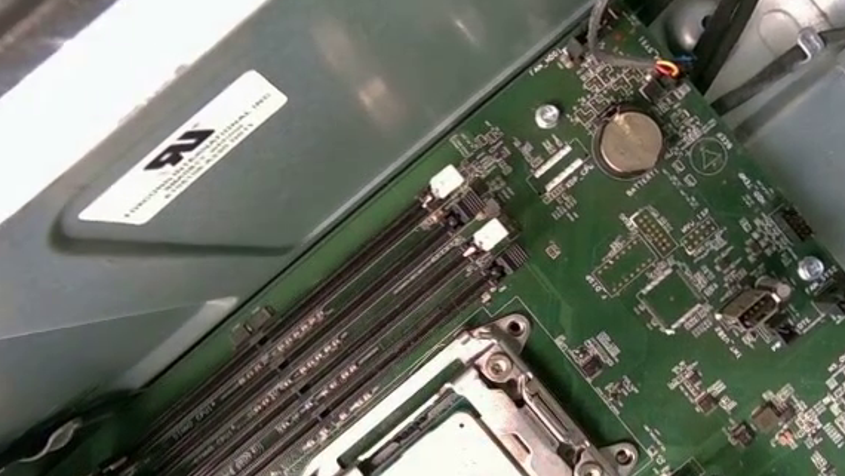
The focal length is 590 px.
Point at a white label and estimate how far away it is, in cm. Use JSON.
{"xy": [251, 100], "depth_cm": 8.2}
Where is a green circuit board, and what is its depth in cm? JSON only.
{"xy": [623, 286], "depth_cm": 19.3}
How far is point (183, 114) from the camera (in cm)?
7.2
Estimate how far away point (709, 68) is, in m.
0.203
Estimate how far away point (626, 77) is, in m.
0.193
